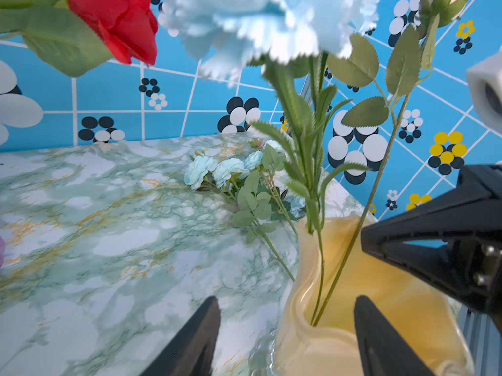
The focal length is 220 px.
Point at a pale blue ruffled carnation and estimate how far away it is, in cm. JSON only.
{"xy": [203, 164], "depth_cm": 46.4}
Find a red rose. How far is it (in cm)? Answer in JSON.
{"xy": [121, 18], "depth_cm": 15.4}
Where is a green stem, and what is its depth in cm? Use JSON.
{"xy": [348, 251], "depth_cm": 23.5}
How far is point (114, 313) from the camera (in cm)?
28.1
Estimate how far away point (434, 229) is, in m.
0.135
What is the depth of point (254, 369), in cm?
29.1
